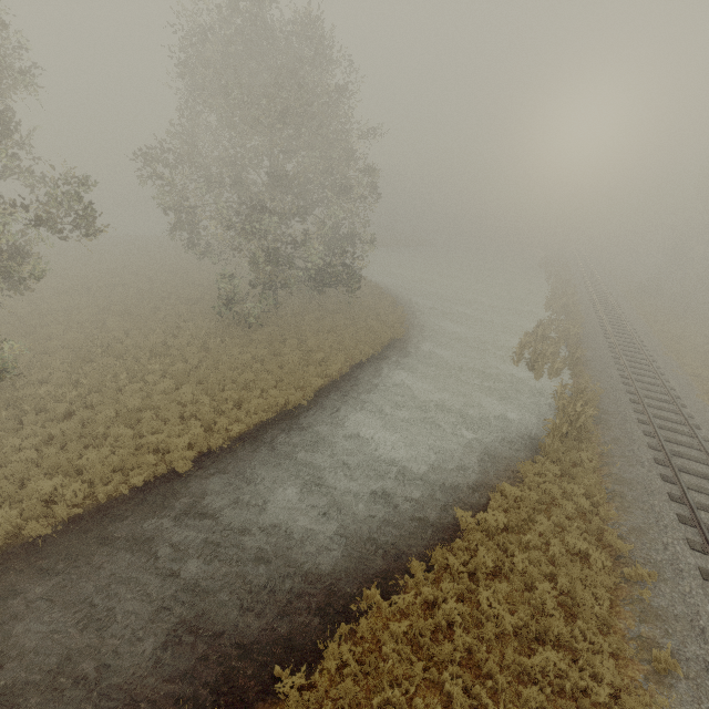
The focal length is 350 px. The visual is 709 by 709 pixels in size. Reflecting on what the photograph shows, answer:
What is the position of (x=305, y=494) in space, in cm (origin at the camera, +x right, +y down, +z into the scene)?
(-163, 464, 1173)

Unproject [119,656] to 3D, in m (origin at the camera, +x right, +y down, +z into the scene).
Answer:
(-4.96, 6.36, 7.46)

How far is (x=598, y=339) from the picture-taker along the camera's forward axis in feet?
83.1

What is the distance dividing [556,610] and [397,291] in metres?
29.1

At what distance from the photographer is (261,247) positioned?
18703 mm

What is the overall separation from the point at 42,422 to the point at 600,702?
18546mm

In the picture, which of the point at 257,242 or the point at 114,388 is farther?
the point at 257,242

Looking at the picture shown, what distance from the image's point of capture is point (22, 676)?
705 centimetres

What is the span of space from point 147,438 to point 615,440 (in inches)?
722

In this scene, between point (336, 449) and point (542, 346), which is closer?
point (336, 449)

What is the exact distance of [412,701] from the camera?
278 inches

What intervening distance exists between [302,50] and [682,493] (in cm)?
2565

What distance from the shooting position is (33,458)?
11.6 m

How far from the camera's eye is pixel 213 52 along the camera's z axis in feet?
59.6

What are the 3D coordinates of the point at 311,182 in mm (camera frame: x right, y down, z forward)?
(-2903, -11723, 24125)

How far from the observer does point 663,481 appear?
492 inches

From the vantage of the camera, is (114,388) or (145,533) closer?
(145,533)

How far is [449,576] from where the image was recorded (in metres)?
9.31

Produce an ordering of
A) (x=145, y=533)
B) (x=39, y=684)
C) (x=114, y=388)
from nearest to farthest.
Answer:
(x=39, y=684)
(x=145, y=533)
(x=114, y=388)

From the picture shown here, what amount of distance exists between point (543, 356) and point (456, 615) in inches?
691

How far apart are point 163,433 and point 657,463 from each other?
1831cm

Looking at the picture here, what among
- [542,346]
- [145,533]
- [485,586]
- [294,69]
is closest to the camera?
[485,586]
